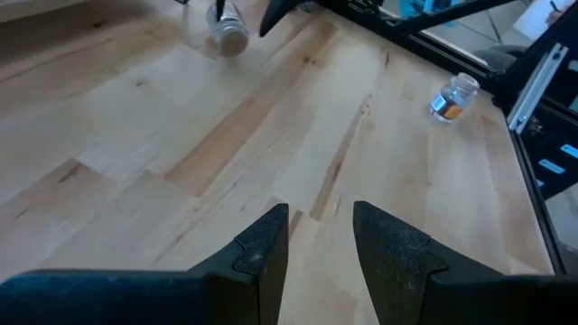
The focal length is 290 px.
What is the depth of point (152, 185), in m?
0.20
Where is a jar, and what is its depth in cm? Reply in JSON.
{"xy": [454, 97], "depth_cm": 38.6}
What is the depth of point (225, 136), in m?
0.26
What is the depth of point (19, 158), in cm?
18.6
